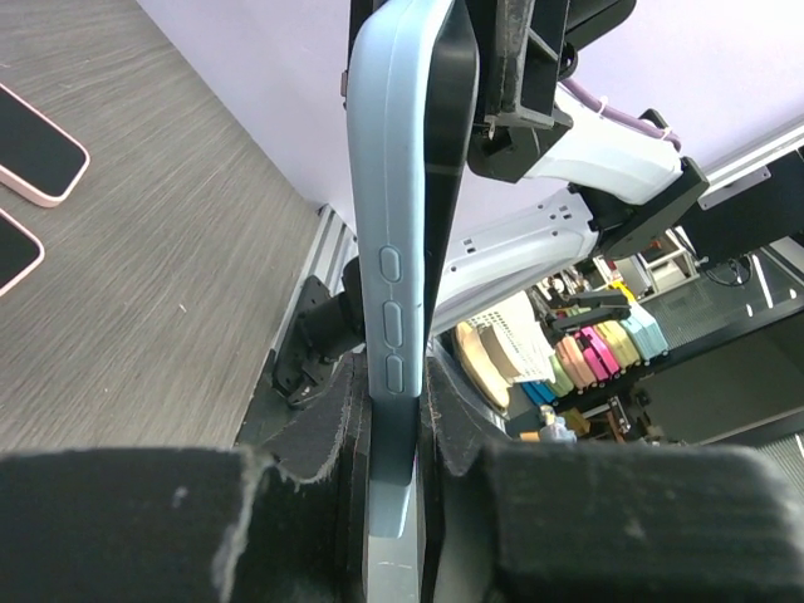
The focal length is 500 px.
The distance from the fingertips to the case at x=386, y=190 is 7.8 cm.
